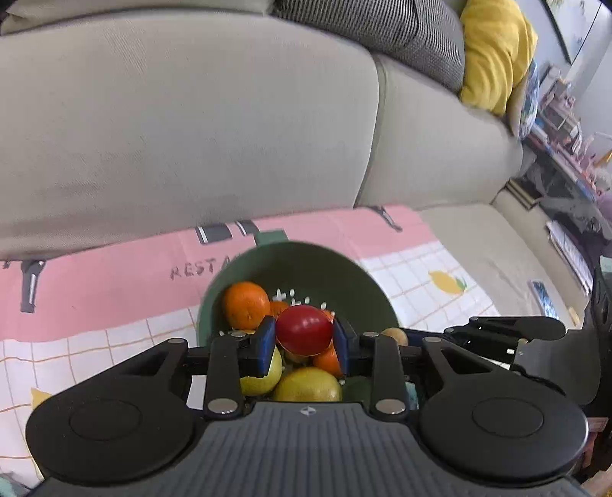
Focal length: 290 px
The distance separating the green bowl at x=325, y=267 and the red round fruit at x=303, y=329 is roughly 0.175 m.
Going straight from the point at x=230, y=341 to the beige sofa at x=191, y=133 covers 0.280 m.
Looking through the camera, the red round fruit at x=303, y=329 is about 0.126 m away.
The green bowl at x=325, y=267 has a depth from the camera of 0.299 m.
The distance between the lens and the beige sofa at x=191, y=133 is 0.288 m.
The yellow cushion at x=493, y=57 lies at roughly 0.459 m from the camera.
